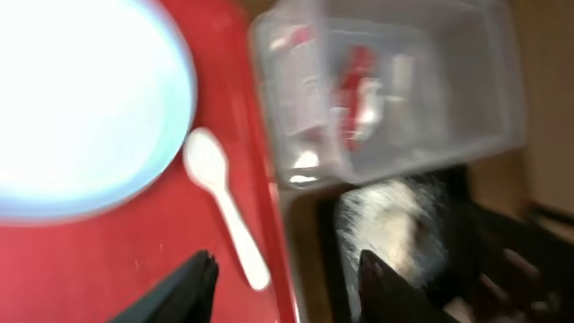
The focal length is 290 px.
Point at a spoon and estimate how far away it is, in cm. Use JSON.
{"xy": [204, 153], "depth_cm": 25.7}
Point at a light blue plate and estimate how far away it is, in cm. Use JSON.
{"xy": [99, 84], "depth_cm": 22.3}
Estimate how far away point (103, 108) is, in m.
0.224
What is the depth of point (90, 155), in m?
0.216
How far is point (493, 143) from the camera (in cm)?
33.7
